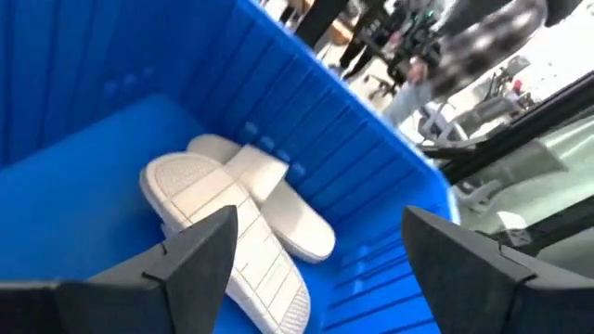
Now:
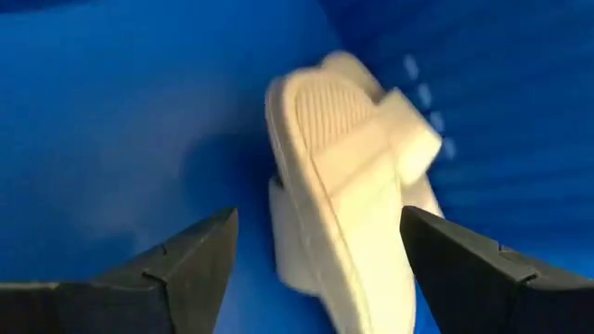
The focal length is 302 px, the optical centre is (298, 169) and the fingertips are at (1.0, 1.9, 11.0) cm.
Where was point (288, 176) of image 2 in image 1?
[161, 214]
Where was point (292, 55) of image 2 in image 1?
[169, 148]
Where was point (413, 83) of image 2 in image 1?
[257, 137]
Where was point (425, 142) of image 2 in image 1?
[274, 169]
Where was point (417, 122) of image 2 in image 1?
[264, 159]
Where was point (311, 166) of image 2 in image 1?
[172, 204]
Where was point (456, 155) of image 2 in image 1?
[306, 171]
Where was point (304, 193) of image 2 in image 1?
[172, 219]
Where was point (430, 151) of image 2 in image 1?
[279, 174]
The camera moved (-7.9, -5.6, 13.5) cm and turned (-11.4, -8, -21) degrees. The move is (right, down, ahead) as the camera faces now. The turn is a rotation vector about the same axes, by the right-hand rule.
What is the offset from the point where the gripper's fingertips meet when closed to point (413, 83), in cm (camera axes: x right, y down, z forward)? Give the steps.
Same point in image 1: (257, 137)
Lens distortion: small
Without the rotation = (257, 137) rotated by (11.4, 8, 21) degrees = (324, 70)
Disparity in x = 324 - 413 = -89 px
Pixels from centre = 324 - 298 = 26 px
Depth = (focal length * move right - pixels from centre * move ahead) / disparity = (302 * (-7.9) - 26 * 13.5) / (-89) = (-2385.8 - 351) / (-89) = -2736.8 / (-89) = 30.8 cm
Right of the camera = (x - centre x) * depth / focal length = (413 - 298) * 30.8 / 302 = 11.7 cm
Down from the camera = (y - centre y) * depth / focal length = (83 - 169) * 30.8 / 302 = -8.8 cm
Offset = (right, down, depth) - fingertips = (11.7, -8.8, 30.8) - (1.0, 1.9, 11.0) = (10.7, -10.7, 19.8) cm
Would the fingertips close on that exact spot? no
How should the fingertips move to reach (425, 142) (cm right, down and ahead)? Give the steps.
Same point in image 1: (274, 169)
Lens distortion: small
Without the rotation = (274, 169) rotated by (11.4, 8, 21) degrees = (328, 108)
Disparity in x = 328 - 425 = -97 px
Pixels from centre = 328 - 298 = 30 px
Depth = (focal length * move right - pixels from centre * move ahead) / disparity = (302 * (-7.9) - 30 * 13.5) / (-97) = (-2385.8 - 405) / (-97) = -2790.8 / (-97) = 28.8 cm
Right of the camera = (x - centre x) * depth / focal length = (425 - 298) * 28.8 / 302 = 12.1 cm
Down from the camera = (y - centre y) * depth / focal length = (142 - 169) * 28.8 / 302 = -2.6 cm
Offset = (right, down, depth) - fingertips = (12.1, -2.6, 28.8) - (1.0, 1.9, 11.0) = (11.1, -4.5, 17.8) cm
Would the fingertips close on that exact spot? no
